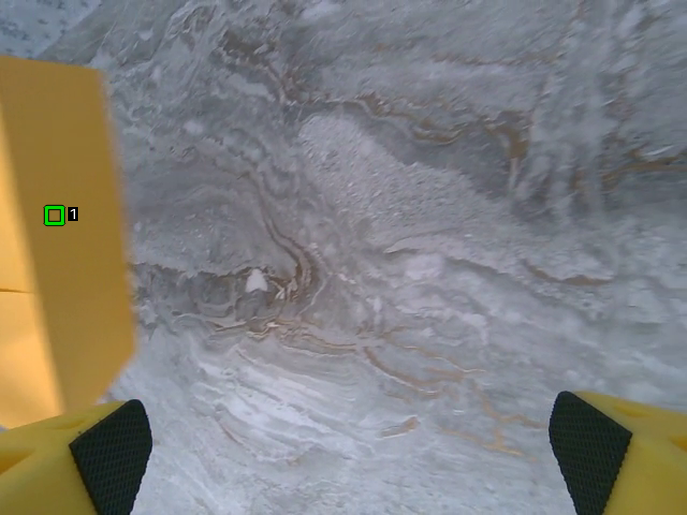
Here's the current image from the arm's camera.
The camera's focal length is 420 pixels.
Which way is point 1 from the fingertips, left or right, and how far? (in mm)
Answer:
left by 140mm
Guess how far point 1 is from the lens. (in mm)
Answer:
200mm
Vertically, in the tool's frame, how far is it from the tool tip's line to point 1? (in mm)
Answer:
up by 5mm
